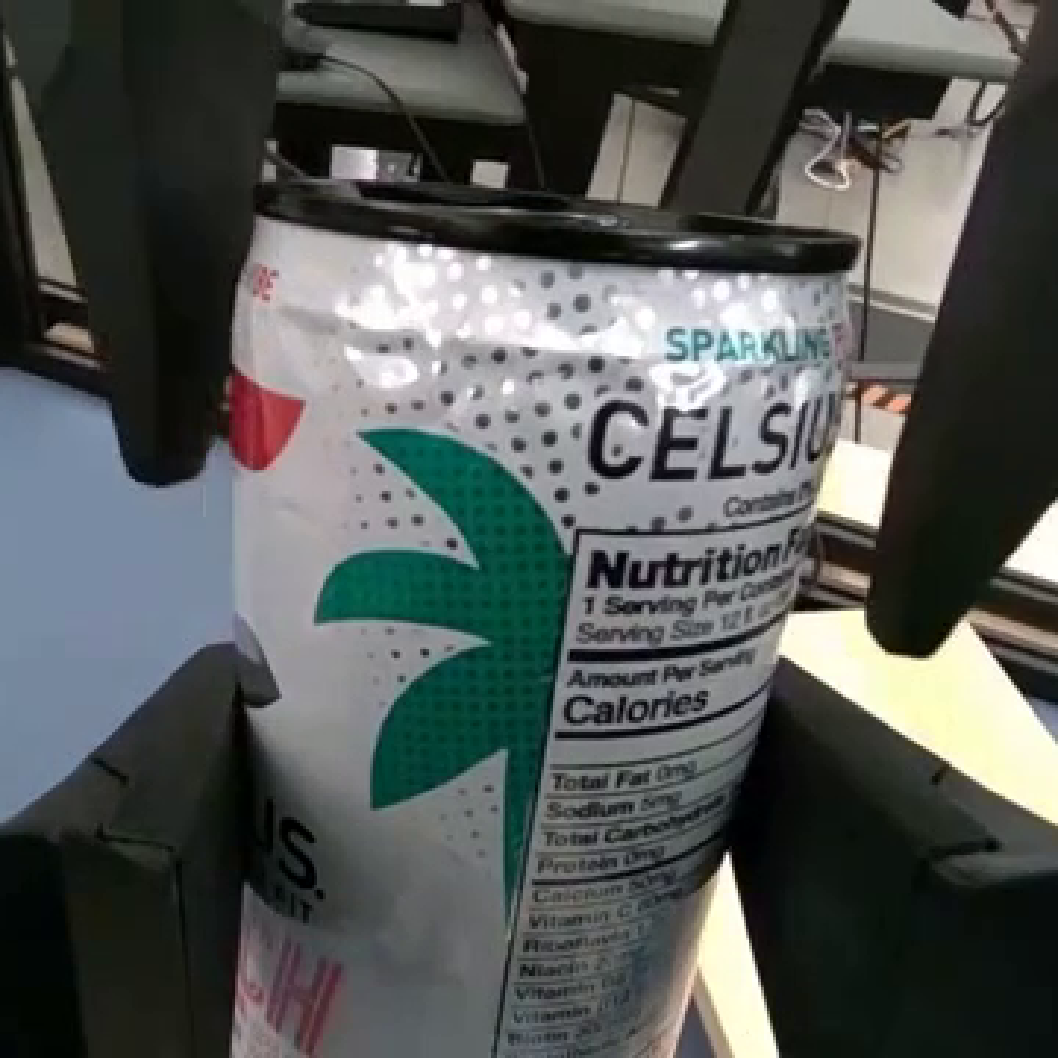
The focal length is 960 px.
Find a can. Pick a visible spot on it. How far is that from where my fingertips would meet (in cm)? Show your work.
Where the fingertips would meet: pixel (501, 697), depth ≈ 10.9 cm
Can: pixel (542, 377), depth ≈ 7.1 cm
Ahead = object depth - fingertip depth = 7.1 - 10.9 = -3.8 cm
Right of the fingertips ≈ -0.1 cm
Down from the fingertips ≈ -3.0 cm
Total distance = √(ahead² + right² + down²) = √((-3.8)² + (-0.1)² + (-3.0)²) = 4.8 cm
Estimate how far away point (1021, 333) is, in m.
0.074
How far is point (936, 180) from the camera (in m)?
3.155
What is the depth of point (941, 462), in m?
0.080
